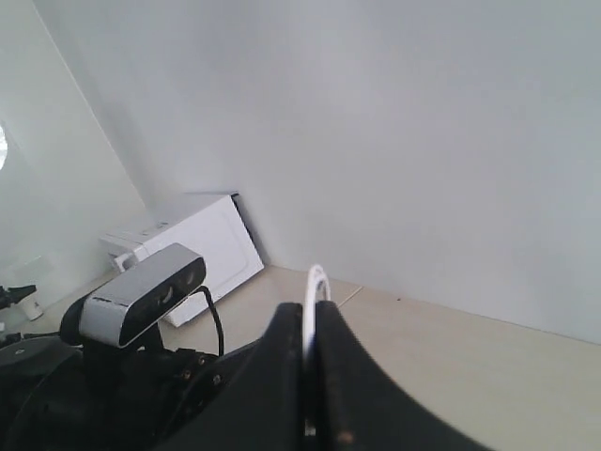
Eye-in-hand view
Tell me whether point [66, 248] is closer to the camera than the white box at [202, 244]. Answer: No
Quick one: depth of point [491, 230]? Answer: About 72.1cm
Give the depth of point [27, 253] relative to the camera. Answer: About 204.6cm
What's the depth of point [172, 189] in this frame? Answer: About 180.7cm
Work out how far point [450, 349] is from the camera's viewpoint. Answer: About 78.6cm
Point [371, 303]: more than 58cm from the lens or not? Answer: Yes
